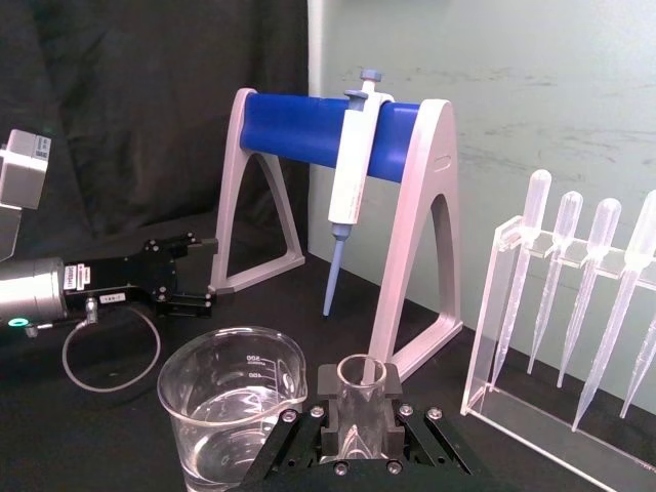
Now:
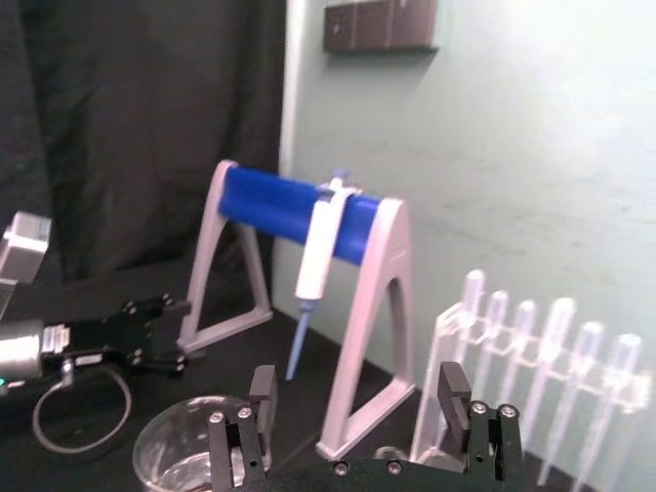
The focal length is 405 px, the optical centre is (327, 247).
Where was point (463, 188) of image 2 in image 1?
[509, 111]
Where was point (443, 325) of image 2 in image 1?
[501, 239]
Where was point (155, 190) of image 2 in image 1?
[176, 139]
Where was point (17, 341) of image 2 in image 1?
[36, 279]
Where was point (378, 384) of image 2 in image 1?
[423, 322]
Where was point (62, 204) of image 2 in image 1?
[81, 160]
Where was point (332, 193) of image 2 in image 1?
[364, 97]
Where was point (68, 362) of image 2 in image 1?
[91, 300]
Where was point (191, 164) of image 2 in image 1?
[211, 110]
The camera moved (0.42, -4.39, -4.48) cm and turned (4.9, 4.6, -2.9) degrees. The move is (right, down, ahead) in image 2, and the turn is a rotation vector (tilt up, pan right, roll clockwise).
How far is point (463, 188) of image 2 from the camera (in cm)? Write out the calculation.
Same point in image 1: (509, 111)
Lens distortion: small
Corrected for the turn = (509, 111) rotated by (-4.9, -4.6, 2.9) degrees = (473, 160)
Parallax in y = 160 - 188 = -28 px
Pixels from centre = 160 - 247 = -87 px
Depth = (focal length · move down - pixels from centre · move ahead) / parallax = (405 · (-4.39) - (-87) · (-4.48)) / (-28) = (-1777.95 - 389.76) / (-28) = -2167.71 / (-28) = 77.4 cm
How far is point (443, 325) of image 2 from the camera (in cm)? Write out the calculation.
Same point in image 1: (501, 239)
Lens distortion: small
Corrected for the turn = (501, 239) rotated by (-4.9, -4.6, 2.9) degrees = (463, 281)
Parallax in y = 281 - 325 = -44 px
Pixels from centre = 281 - 247 = 34 px
Depth = (focal length · move down - pixels from centre · move ahead) / parallax = (405 · (-4.39) - 34 · (-4.48)) / (-44) = (-1777.95 - (-152.32)) / (-44) = -1625.63 / (-44) = 36.9 cm
